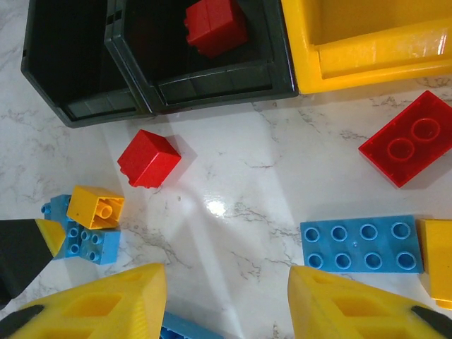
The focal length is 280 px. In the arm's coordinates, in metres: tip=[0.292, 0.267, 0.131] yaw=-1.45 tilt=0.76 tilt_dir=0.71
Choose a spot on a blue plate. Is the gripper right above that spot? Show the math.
Blue plate: pixel (361, 244)
Spot straight below the gripper: (299, 252)
Gap right in the picture ≈ 0.037 m
Gap up in the picture ≈ 0.007 m
Picture right, in the arm's axes = (cos(yaw), sin(yaw)) = (cos(-1.45), sin(-1.45)) = (0.121, -0.993)
Picture up, in the arm's axes = (-sin(yaw), cos(yaw)) = (0.993, 0.121)
Move = gap right * picture right + gap up * picture up = 0.037 * (0.121, -0.993) + 0.007 * (0.993, 0.121) = (0.011, -0.036) m
Target = tip + move = (0.292, 0.267) + (0.011, -0.036) = (0.303, 0.231) m
Length of the move = sqrt(0.011^2 + (-0.036)^2) = 0.038 m
Lined up (within 0.02 m)? 0.038 >= 0.02, so no
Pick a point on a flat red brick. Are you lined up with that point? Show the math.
Flat red brick: pixel (412, 138)
Spot straight below the gripper: (299, 252)
Gap right in the picture ≈ 0.067 m
Gap up in the picture ≈ 0.065 m
Picture right, in the arm's axes = (cos(yaw), sin(yaw)) = (cos(-1.45), sin(-1.45)) = (0.121, -0.993)
Picture up, in the arm's axes = (-sin(yaw), cos(yaw)) = (0.993, 0.121)
Move = gap right * picture right + gap up * picture up = 0.067 * (0.121, -0.993) + 0.065 * (0.993, 0.121) = (0.073, -0.059) m
Target = tip + move = (0.292, 0.267) + (0.073, -0.059) = (0.365, 0.208) m
Length of the move = sqrt(0.073^2 + (-0.059)^2) = 0.094 m
Lined up (within 0.02 m)? 0.094 >= 0.02, so no
